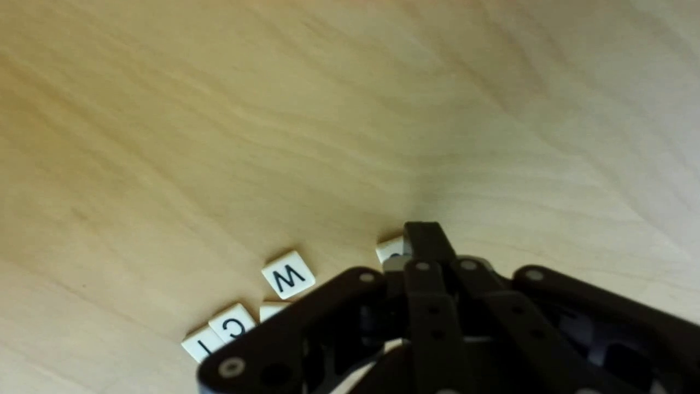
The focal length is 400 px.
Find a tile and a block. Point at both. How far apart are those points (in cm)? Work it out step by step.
Tile: at (232, 323), depth ≈ 19.2 cm
Block: at (287, 274), depth ≈ 18.1 cm
Difference across the image ≈ 3.8 cm
Depth difference = 19.2 - 18.1 = 1.1 cm
Straight-line distance = √(difference across the image² + depth difference²) = √(3.8² + 1.1²) = 4.0 cm
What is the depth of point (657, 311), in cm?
10.4
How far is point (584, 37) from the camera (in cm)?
14.8
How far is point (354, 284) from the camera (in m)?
0.12
